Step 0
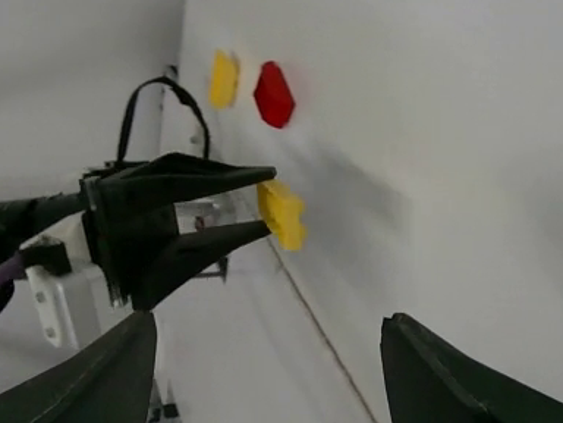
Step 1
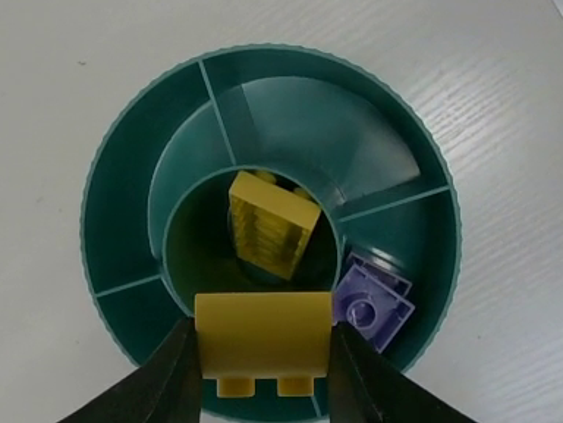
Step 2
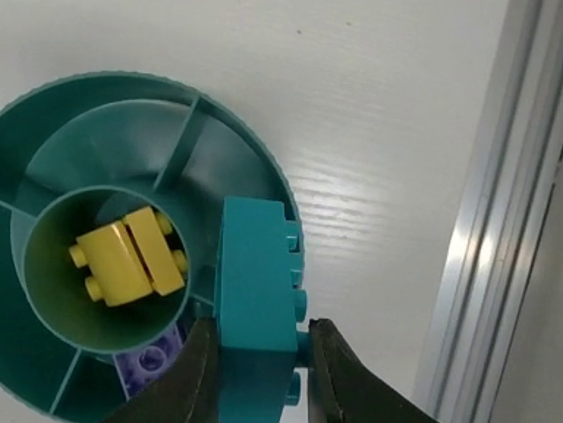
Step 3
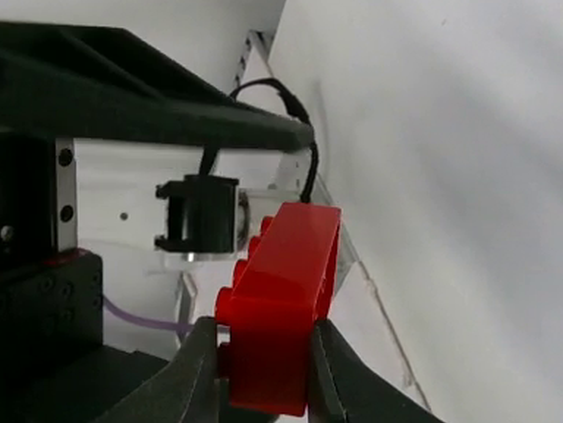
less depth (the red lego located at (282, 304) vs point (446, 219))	the red lego located at (282, 304)
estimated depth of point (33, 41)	6 inches
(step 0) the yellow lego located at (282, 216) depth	14 inches
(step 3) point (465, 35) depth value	16 inches
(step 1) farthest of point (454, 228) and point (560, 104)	point (560, 104)
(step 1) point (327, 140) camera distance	11 inches
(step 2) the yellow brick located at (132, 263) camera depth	8 inches
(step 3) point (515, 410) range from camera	14 inches
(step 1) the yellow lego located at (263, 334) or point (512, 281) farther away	point (512, 281)
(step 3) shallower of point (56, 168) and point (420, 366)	point (56, 168)
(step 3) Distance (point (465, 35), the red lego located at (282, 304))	14 inches
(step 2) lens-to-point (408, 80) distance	13 inches
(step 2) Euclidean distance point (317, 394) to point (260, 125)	9 inches
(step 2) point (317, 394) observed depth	5 inches
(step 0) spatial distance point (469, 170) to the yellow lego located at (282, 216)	4 inches
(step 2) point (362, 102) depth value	13 inches
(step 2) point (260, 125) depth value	13 inches
